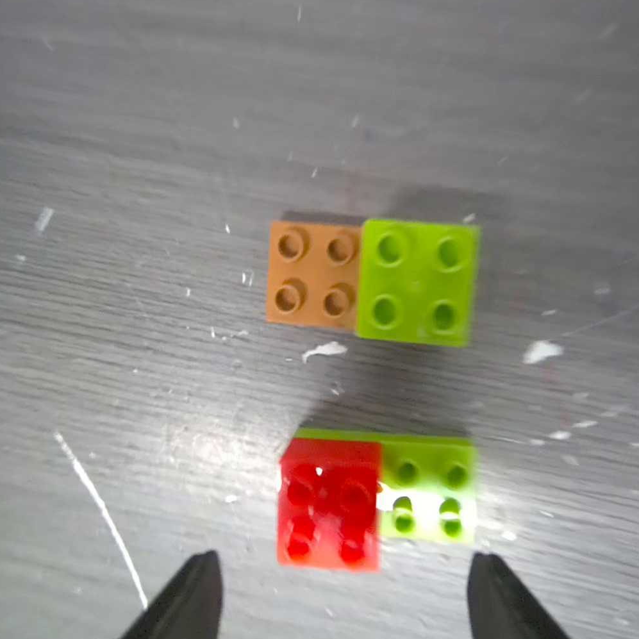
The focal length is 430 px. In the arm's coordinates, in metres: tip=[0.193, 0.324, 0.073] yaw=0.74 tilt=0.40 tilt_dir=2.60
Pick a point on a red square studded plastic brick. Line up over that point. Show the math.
Red square studded plastic brick: at (329, 506)
Where the gripper would land: (376, 499)
Error right in the picture ≈ -0.015 m
Error up in the picture ≈ -0.003 m
Picture right, in the arm's axes = (cos(yaw), sin(yaw)) = (cos(0.74), sin(0.74)) = (0.738, 0.674)
Picture up, in the arm's axes = (-sin(yaw), cos(yaw)) = (-0.674, 0.738)
Move = error right × picture right + error up × picture up = -0.015 × (0.738, 0.674) + (-0.003) × (-0.674, 0.738) = (-0.009, -0.012) m
Goal = tip + move = (0.193, 0.324) + (-0.009, -0.012) = (0.184, 0.312) m
Length of the move = √((-0.009)² + (-0.012)²) = 0.015 m
Already lined up (within 0.02 m)? 0.015 < 0.02, so yes
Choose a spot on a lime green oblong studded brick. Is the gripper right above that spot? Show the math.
Lime green oblong studded brick: at (431, 497)
Where the gripper would land: (376, 499)
Error right in the picture ≈ 0.016 m
Error up in the picture ≈ -0.005 m
Picture right, in the arm's axes = (cos(yaw), sin(yaw)) = (cos(0.74), sin(0.74)) = (0.738, 0.674)
Picture up, in the arm's axes = (-sin(yaw), cos(yaw)) = (-0.674, 0.738)
Move = error right × picture right + error up × picture up = 0.016 × (0.738, 0.674) + (-0.005) × (-0.674, 0.738) = (0.015, 0.007) m
Goal = tip + move = (0.193, 0.324) + (0.015, 0.007) = (0.208, 0.331) m
Length of the move = √(0.015² + 0.007²) = 0.017 m
Lined up (within 0.02 m)? 0.017 < 0.02, so yes
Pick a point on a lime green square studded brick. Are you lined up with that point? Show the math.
Lime green square studded brick: at (419, 282)
Where the gripper would land: (376, 499)
Error right in the picture ≈ 0.011 m
Error up in the picture ≈ 0.061 m
Picture right, in the arm's axes = (cos(yaw), sin(yaw)) = (cos(0.74), sin(0.74)) = (0.738, 0.674)
Picture up, in the arm's axes = (-sin(yaw), cos(yaw)) = (-0.674, 0.738)
Move = error right × picture right + error up × picture up = 0.011 × (0.738, 0.674) + 0.061 × (-0.674, 0.738) = (-0.033, 0.052) m
Goal = tip + move = (0.193, 0.324) + (-0.033, 0.052) = (0.160, 0.376) m
Length of the move = √((-0.033)² + 0.052²) = 0.062 m
Lined up (within 0.02 m)? 0.062 ≥ 0.02, so no
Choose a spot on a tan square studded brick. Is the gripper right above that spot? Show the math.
Tan square studded brick: at (313, 273)
Where the gripper would land: (376, 499)
Error right in the picture ≈ -0.023 m
Error up in the picture ≈ 0.063 m
Picture right, in the arm's axes = (cos(yaw), sin(yaw)) = (cos(0.74), sin(0.74)) = (0.738, 0.674)
Picture up, in the arm's axes = (-sin(yaw), cos(yaw)) = (-0.674, 0.738)
Move = error right × picture right + error up × picture up = -0.023 × (0.738, 0.674) + 0.063 × (-0.674, 0.738) = (-0.059, 0.031) m
Goal = tip + move = (0.193, 0.324) + (-0.059, 0.031) = (0.134, 0.355) m
Length of the move = √((-0.059)² + 0.031²) = 0.067 m
Lined up (within 0.02 m)? 0.067 ≥ 0.02, so no
